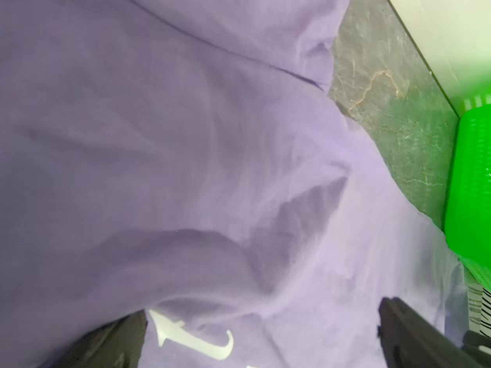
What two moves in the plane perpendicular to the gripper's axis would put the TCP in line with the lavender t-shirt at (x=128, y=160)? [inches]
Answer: Go 1.8 inches left and 1.8 inches up.
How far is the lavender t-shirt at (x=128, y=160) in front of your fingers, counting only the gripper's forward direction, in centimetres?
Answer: 2.1 centimetres forward.
